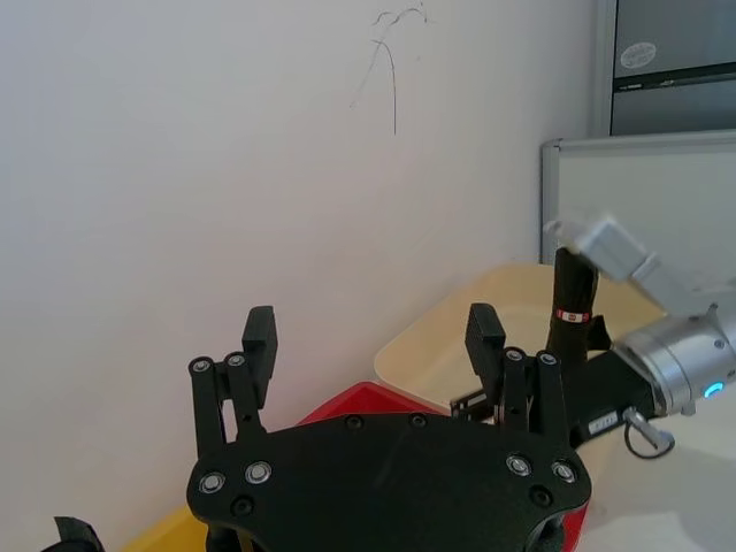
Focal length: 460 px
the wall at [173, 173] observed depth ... 381 millimeters
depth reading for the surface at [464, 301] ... 652 millimeters
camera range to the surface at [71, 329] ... 344 millimeters
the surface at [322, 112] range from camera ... 488 millimeters
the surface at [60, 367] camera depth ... 343 millimeters
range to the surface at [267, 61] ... 428 millimeters
